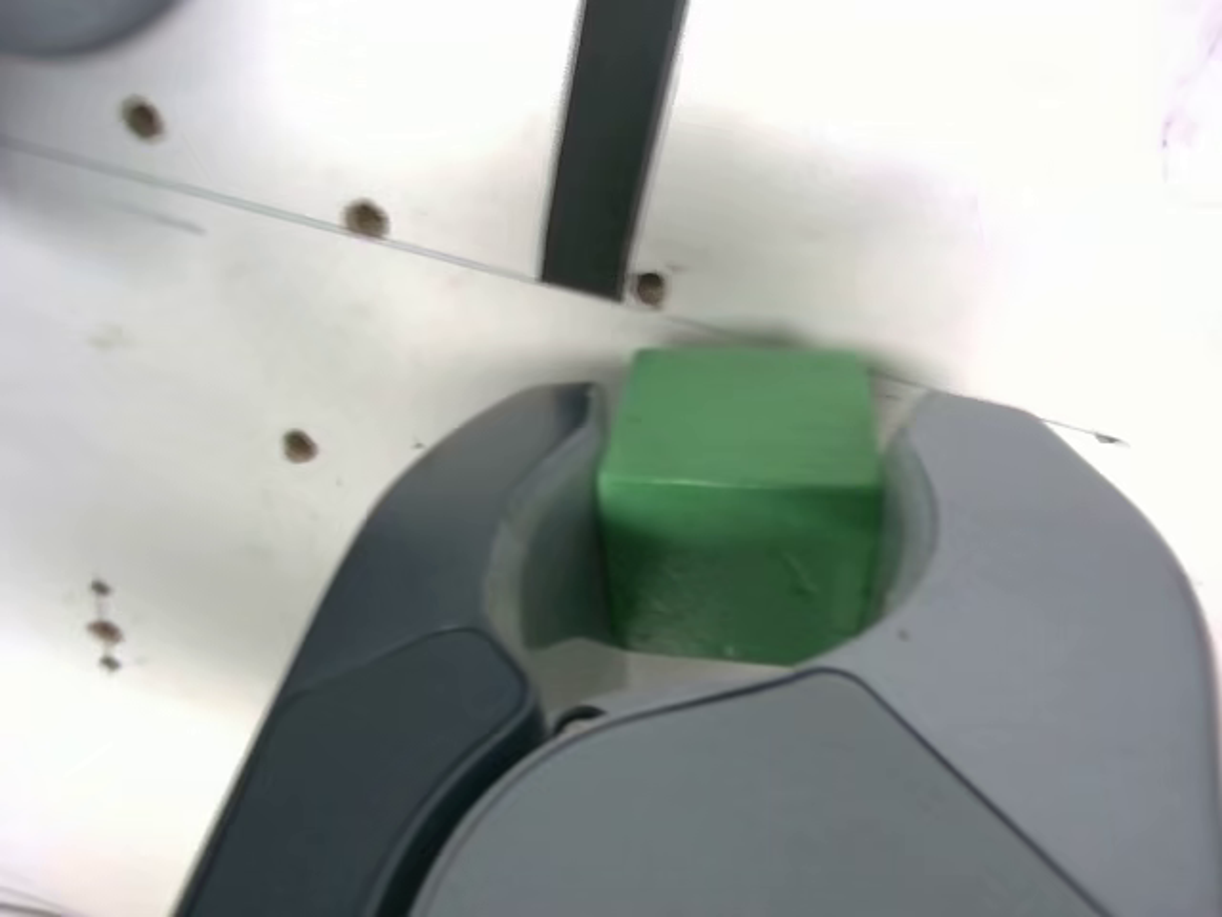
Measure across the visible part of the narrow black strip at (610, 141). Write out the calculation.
Real size: about 1.8 cm
Opposite edges: (564, 132), (652, 150)
Size in the image = sqrt((652 - 564)^2 + (150 - 132)^2) = 90 px
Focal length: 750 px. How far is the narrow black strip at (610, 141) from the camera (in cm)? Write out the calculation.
Depth = focal length * real size / size in the image = 750 * 1.8 / 90 = 15.0 cm
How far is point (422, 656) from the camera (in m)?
0.074
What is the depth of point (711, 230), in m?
0.157
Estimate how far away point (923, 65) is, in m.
0.137
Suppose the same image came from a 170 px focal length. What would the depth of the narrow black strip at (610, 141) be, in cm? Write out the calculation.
Depth = focal length * real size / size in the image = 170 * 1.8 / 90 = 3.4 cm
